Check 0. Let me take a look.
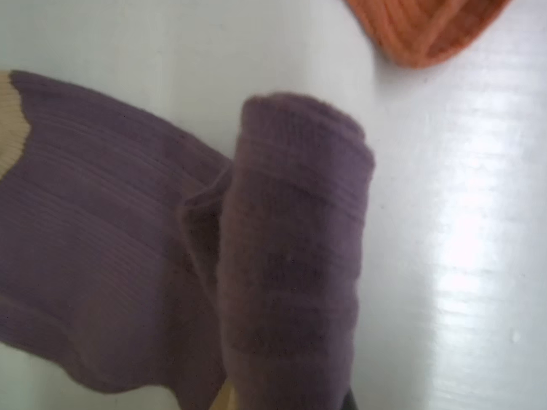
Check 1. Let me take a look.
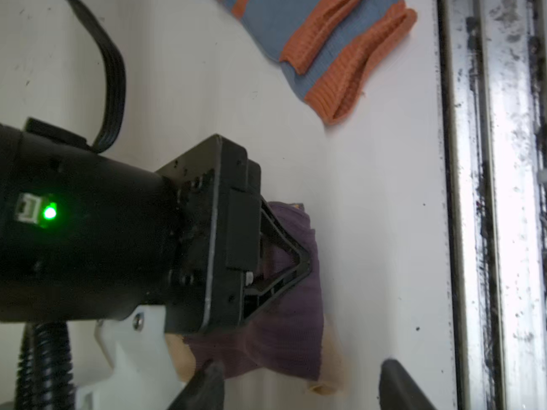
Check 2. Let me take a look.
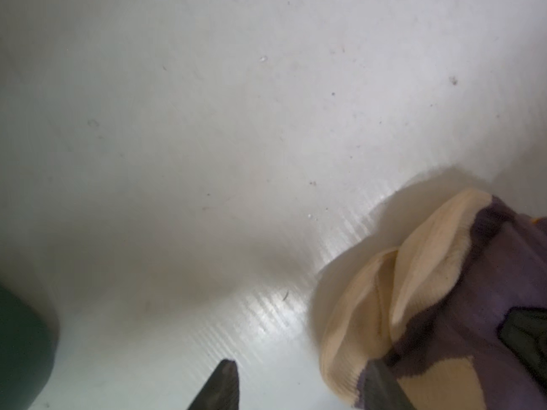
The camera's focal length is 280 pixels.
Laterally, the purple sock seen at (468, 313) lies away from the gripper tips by 7.2 centimetres to the right.
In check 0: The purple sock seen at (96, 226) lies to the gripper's left.
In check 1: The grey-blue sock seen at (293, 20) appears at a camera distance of 20.9 centimetres.
